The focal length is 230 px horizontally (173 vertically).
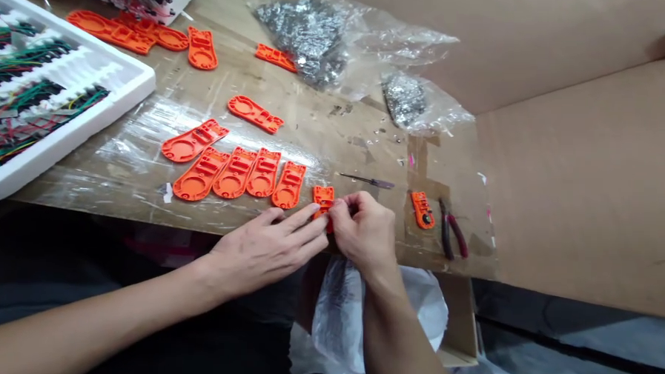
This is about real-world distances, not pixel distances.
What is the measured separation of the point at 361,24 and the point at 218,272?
0.55 metres

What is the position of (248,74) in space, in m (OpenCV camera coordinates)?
(-0.132, -0.239, 0.326)

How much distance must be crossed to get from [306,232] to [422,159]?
39.1 centimetres

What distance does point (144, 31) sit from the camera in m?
0.23

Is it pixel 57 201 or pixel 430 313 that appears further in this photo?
pixel 430 313

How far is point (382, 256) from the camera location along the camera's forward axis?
316 millimetres

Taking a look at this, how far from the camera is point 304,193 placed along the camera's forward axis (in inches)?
14.07

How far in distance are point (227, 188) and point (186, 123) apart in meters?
0.12

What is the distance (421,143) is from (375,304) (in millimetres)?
434

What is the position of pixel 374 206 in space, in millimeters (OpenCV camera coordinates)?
(49, 31, 323)

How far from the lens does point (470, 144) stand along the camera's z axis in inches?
29.10

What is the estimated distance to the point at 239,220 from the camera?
29.0 centimetres

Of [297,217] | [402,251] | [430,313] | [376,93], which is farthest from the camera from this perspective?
[430,313]

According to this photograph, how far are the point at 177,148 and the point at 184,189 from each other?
0.220 ft

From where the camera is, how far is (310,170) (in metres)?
0.37

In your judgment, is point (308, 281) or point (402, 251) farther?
point (308, 281)

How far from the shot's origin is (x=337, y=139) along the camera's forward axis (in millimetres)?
420

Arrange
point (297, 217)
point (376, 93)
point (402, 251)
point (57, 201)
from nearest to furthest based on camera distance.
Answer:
point (57, 201) → point (297, 217) → point (402, 251) → point (376, 93)

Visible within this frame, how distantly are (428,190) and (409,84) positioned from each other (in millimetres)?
316

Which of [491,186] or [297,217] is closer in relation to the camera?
[297,217]

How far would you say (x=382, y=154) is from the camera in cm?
49.2

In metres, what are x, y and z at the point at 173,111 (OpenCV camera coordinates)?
(-0.202, -0.128, 0.252)

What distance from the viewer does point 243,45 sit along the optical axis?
32.7 cm
